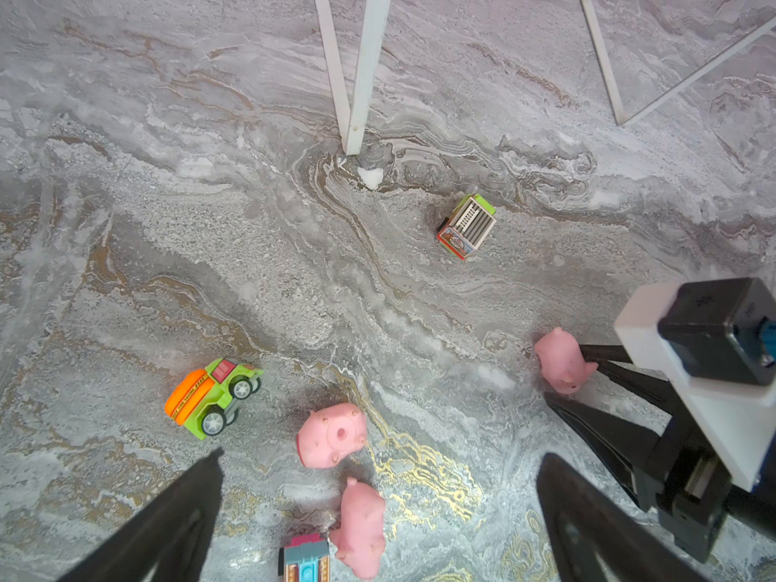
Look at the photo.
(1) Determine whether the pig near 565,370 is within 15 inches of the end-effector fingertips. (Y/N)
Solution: Y
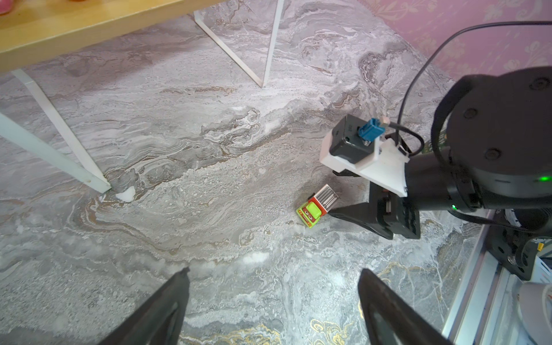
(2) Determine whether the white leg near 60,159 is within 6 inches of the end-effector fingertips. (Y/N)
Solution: N
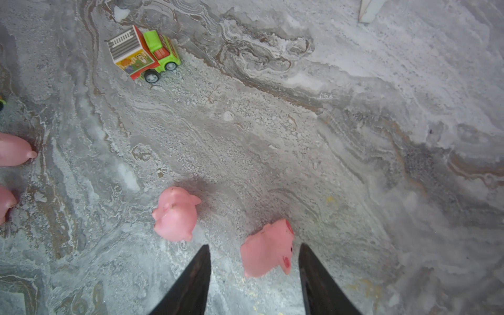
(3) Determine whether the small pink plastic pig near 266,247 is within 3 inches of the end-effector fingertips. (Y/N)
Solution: Y
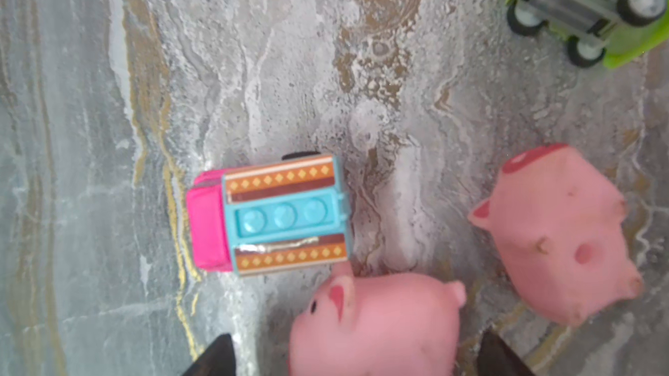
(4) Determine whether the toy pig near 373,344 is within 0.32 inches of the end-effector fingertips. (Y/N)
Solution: N
